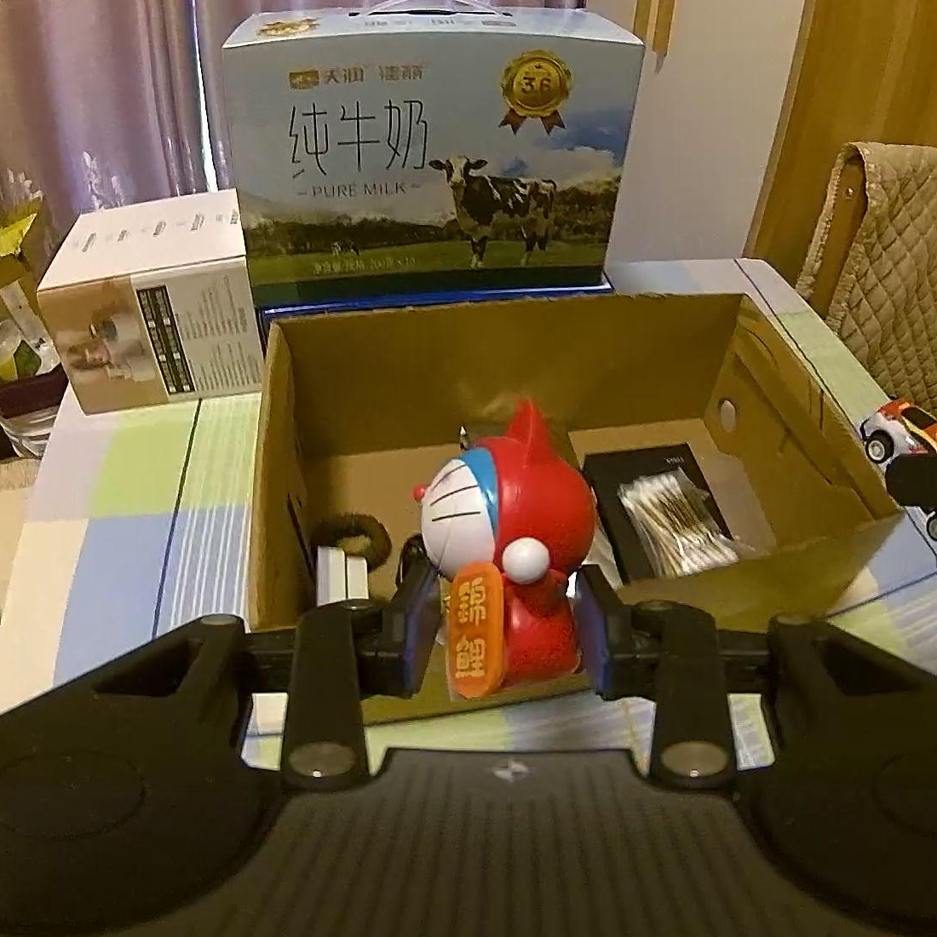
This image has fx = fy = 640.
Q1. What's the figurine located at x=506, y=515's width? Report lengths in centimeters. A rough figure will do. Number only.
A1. 4

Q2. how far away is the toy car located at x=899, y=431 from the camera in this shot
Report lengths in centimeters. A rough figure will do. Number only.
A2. 21

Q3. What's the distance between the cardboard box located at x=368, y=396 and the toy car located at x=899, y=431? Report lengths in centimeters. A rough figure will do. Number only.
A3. 34

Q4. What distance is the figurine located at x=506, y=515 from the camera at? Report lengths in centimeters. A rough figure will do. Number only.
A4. 14

